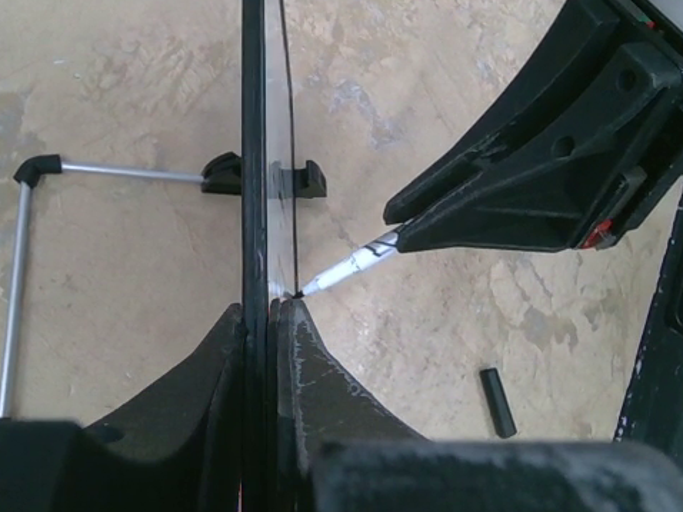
- the thin metal rod at (26, 190) L/R of the gripper: Left.
- the marker at (379, 250) distance to camera: 0.28 m.
- fingertip approach distance the thin metal rod at (26, 190): 0.14 m.
- the marker at (379, 250) side relative to gripper (left/right): Right.
